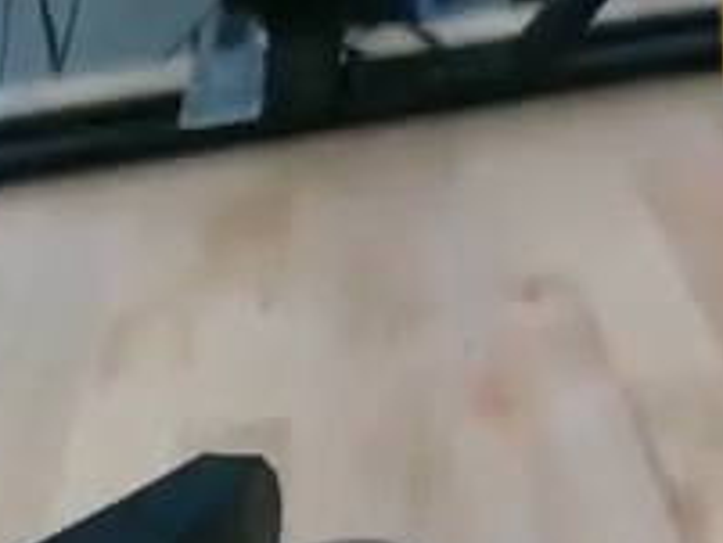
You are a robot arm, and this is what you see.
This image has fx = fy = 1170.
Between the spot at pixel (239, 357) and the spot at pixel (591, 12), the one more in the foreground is the spot at pixel (239, 357).
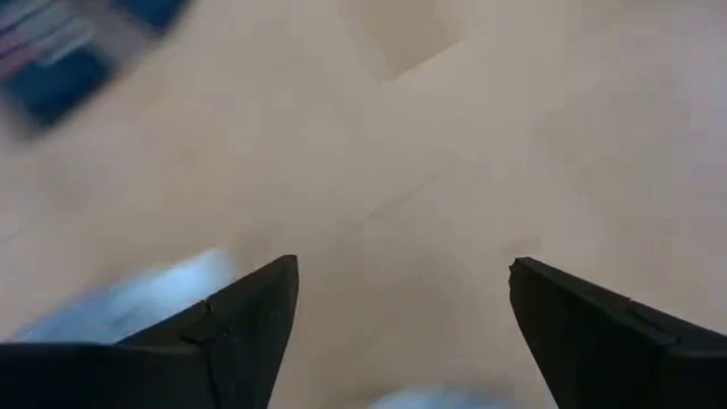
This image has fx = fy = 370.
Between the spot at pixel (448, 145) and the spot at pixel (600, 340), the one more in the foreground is the spot at pixel (600, 340).
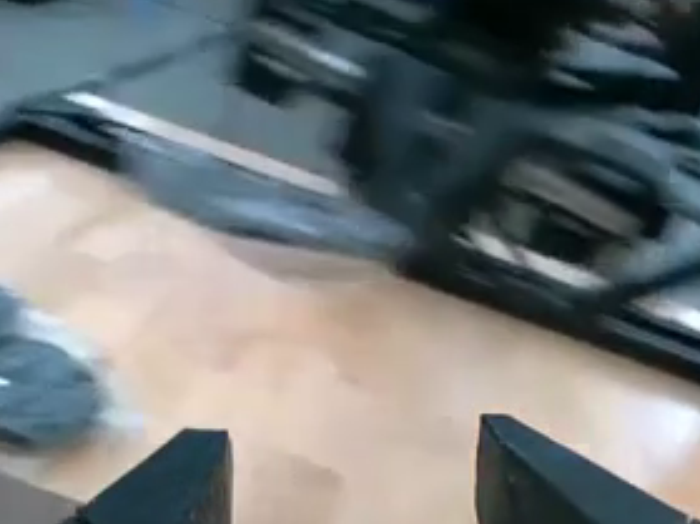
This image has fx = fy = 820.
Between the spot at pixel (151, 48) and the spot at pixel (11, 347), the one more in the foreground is the spot at pixel (11, 347).
